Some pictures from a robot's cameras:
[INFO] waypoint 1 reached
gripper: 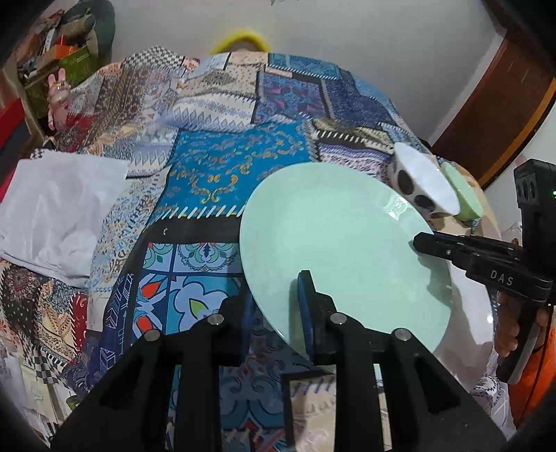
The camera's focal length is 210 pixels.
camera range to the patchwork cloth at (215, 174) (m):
0.226
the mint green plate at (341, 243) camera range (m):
0.151
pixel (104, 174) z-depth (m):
0.302
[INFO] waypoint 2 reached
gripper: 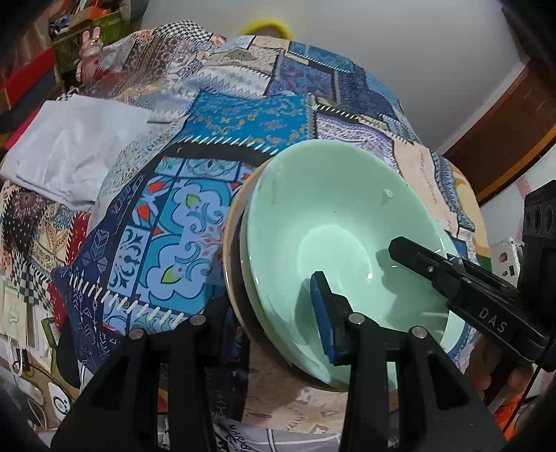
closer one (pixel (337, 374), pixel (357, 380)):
pixel (357, 380)
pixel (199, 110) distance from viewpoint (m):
0.315
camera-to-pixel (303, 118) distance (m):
0.312
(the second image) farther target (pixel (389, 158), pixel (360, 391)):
pixel (389, 158)
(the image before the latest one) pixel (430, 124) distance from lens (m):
1.683
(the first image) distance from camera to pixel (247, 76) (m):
0.508
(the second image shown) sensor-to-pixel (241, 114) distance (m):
0.270
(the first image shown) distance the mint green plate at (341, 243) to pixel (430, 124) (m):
2.465
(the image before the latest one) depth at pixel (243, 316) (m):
0.083
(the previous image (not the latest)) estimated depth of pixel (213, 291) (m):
0.160
